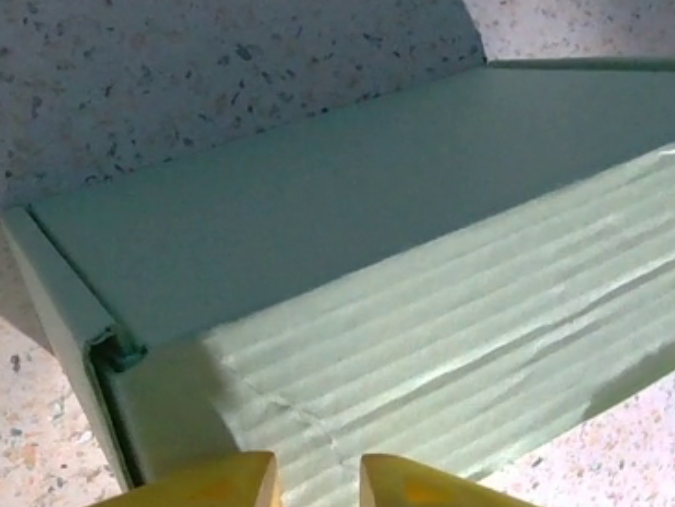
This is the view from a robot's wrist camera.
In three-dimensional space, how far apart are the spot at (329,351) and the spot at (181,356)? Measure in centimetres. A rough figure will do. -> 2 centimetres
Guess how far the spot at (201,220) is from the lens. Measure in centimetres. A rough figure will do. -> 13 centimetres
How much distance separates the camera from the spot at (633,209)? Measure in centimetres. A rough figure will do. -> 12 centimetres
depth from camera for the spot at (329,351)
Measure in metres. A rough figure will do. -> 0.09 metres
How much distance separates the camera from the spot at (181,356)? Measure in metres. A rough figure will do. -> 0.08 metres
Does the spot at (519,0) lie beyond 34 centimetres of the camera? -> no
